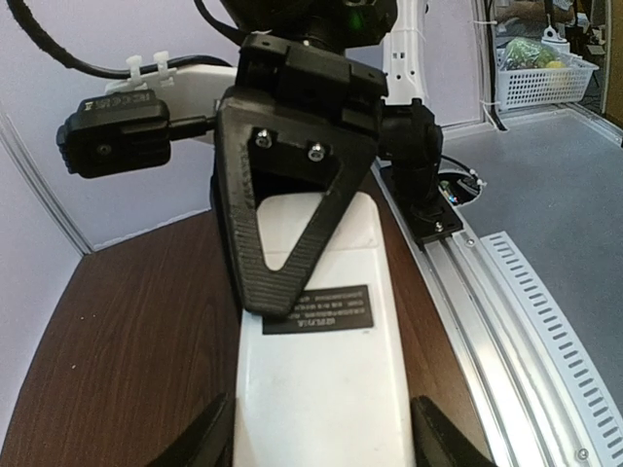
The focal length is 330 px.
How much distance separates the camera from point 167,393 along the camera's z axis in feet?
1.094

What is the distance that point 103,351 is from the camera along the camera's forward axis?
408 millimetres

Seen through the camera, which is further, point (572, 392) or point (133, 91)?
point (572, 392)

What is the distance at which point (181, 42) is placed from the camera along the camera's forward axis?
47.2 centimetres

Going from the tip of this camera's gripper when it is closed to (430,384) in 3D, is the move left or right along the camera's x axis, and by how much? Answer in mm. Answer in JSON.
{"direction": "right", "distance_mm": 102}

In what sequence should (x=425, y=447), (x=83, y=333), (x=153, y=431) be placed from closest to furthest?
(x=425, y=447) < (x=153, y=431) < (x=83, y=333)

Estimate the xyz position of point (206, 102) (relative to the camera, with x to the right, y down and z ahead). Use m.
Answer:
(-0.053, -0.066, 0.139)

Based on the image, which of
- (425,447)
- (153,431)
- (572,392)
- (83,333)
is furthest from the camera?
(83,333)

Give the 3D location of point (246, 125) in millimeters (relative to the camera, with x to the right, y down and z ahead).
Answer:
(-28, -45, 118)

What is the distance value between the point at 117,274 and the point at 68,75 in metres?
0.420

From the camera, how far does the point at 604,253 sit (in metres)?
0.301

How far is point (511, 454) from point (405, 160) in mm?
350

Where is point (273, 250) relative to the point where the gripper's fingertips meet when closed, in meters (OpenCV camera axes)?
(-0.018, -0.050, 0.024)

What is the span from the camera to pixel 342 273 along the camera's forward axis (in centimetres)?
11.8

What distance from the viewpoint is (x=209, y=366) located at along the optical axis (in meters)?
0.351

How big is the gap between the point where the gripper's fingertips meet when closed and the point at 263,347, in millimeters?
28

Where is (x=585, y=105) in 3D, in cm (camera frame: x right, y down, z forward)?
(66.3, -34.4, 58.3)

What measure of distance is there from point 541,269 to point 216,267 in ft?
1.465

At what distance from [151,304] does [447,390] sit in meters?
0.429

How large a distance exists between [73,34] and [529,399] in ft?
2.850

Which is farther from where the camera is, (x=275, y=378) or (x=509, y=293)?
(x=509, y=293)

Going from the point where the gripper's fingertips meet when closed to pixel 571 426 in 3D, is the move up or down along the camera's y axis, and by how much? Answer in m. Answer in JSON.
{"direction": "down", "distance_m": 0.105}

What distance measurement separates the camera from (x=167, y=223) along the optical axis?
2.235 ft

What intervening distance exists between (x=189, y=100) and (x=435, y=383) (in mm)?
293

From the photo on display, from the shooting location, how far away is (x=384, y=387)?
0.088 meters

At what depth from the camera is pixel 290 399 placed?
0.088m

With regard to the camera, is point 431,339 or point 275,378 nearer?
point 275,378
